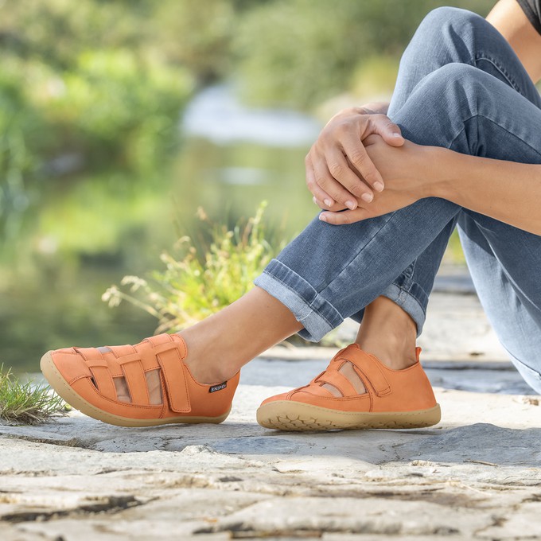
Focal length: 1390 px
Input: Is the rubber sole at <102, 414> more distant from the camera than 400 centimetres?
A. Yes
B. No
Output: B.
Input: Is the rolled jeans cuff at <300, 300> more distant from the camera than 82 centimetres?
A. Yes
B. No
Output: A.
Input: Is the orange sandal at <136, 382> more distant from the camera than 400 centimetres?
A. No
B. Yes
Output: A.
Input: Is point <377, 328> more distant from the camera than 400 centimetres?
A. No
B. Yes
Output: A.
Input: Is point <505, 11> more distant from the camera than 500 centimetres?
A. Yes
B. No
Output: B.
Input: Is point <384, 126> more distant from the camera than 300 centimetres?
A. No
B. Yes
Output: A.
